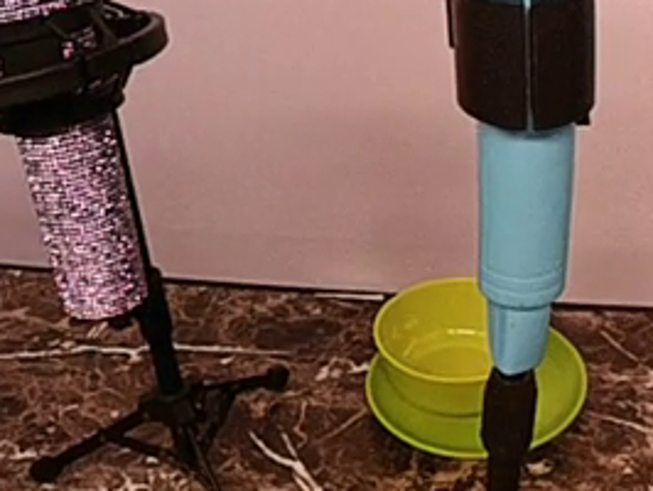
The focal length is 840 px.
Tell me how far into the scene point <526, 25> sits, measured from the camera.
[1] 0.065 meters
[2] 0.228 meters
[3] 0.098 meters
[4] 0.150 meters
Answer: 2
Tell me how far into the scene point <325, 38> sits, measured from the camera.
[1] 0.312 meters
[2] 0.619 meters
Answer: 2
Tell me how far into the scene point <25, 72> sits, measured from the camera.
[1] 0.272 meters
[2] 0.394 meters
[3] 0.188 meters
Answer: 1
